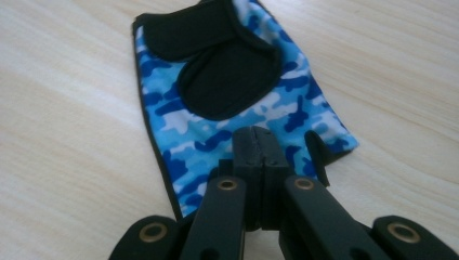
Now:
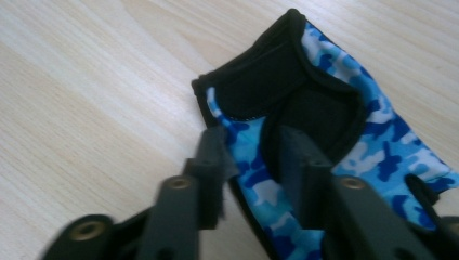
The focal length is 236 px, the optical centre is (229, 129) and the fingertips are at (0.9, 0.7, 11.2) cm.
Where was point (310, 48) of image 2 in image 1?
[240, 8]
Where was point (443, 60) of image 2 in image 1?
[361, 3]
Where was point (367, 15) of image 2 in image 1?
out of view
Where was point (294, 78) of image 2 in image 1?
[222, 33]
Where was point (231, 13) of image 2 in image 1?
out of view
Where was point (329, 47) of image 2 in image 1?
[256, 8]
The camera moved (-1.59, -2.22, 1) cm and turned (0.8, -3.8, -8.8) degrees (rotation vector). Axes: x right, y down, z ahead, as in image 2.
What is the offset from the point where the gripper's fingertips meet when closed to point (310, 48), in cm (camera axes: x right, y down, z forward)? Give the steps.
In image 1: (240, 8)
Lens distortion: small
Without the rotation = (240, 8) rotated by (-0.8, 3.8, 8.8) degrees = (274, 15)
Disparity in x = 274 - 310 = -36 px
Pixels from centre = 274 - 229 = 45 px
Depth = (focal length * move right - pixels from centre * move ahead) / disparity = (236 * (-1.59) - 45 * 1) / (-36) = (-375.24 - 45) / (-36) = -420.24 / (-36) = 11.7 cm
Right of the camera = (x - centre x) * depth / focal length = (310 - 229) * 11.7 / 236 = 4.0 cm
Down from the camera = (y - centre y) * depth / focal length = (48 - 129) * 11.7 / 236 = -4.0 cm
Offset = (right, down, depth) - fingertips = (4.0, -4.0, 11.7) - (0.9, 0.7, 11.2) = (3.1, -4.7, 0.5) cm
Between the fingers? no
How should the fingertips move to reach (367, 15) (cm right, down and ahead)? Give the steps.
In image 1: out of view, so can't triangulate
Depth by eye: about 15.2 cm
Right of the camera = (x - centre x) * depth / focal length = (367 - 229) * 15.2 / 236 = 8.9 cm
Down from the camera = (y - centre y) * depth / focal length = (15 - 129) * 15.2 / 236 = -7.3 cm
Offset = (right, down, depth) - fingertips = (8.9, -7.3, 15.2) - (0.9, 0.7, 11.2) = (8.0, -8.0, 4.0) cm
Between the fingers? no
